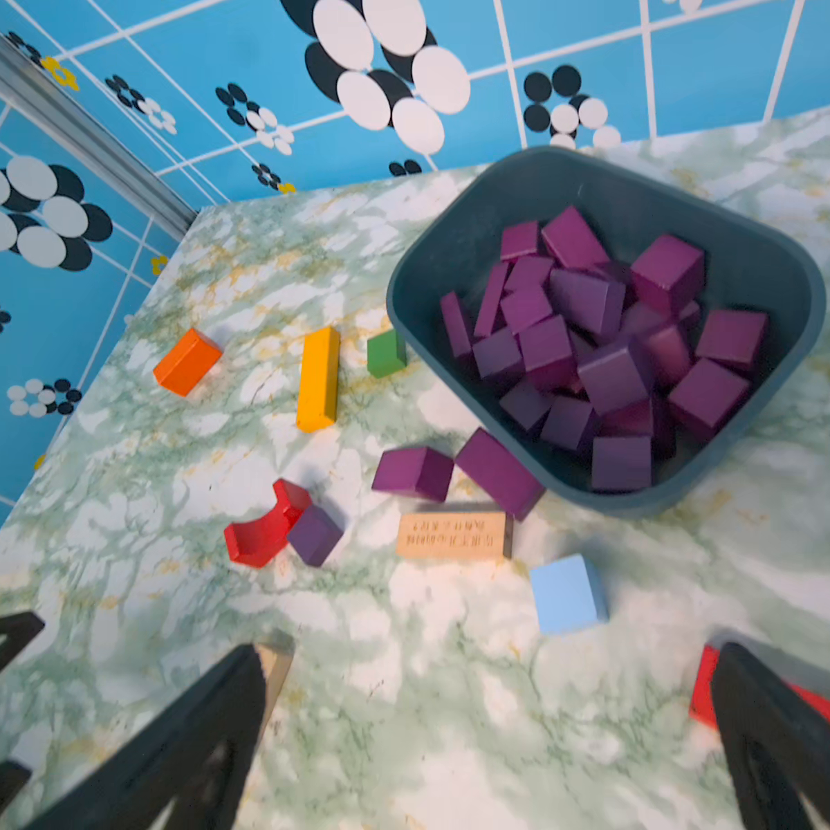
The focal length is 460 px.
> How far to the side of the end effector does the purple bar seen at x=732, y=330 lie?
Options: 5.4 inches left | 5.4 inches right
5.4 inches right
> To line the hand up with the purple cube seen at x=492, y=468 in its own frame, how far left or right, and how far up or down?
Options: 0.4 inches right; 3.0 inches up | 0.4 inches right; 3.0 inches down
0.4 inches right; 3.0 inches down
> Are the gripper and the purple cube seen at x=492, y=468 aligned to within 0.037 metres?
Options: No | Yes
No
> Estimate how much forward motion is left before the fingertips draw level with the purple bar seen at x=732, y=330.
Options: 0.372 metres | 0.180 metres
0.180 metres
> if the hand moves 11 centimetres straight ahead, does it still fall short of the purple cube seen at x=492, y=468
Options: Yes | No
Yes
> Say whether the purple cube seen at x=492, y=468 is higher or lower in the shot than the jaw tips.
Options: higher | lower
higher
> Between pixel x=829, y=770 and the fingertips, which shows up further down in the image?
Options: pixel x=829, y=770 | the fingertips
pixel x=829, y=770
